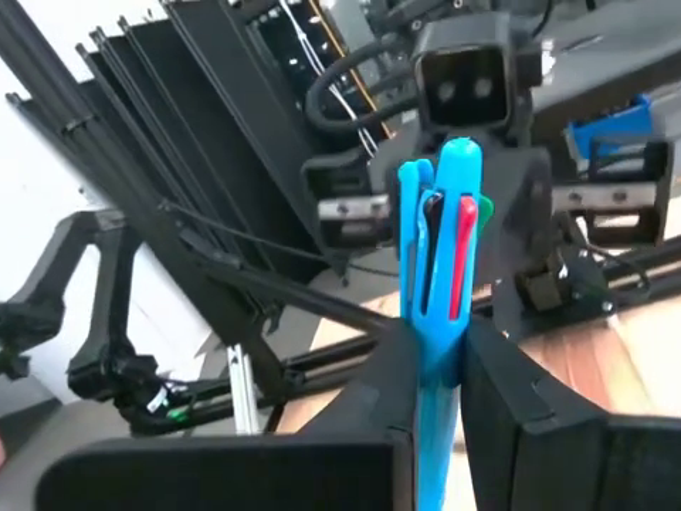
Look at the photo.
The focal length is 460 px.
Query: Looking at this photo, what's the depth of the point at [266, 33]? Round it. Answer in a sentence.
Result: I'd estimate 3.1 meters.
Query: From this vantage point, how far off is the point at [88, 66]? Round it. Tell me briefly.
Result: Around 2.4 meters.
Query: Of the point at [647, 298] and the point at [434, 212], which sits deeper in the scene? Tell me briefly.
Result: The point at [647, 298], I'd say.
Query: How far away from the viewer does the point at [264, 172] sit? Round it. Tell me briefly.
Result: About 2.6 meters from the camera.
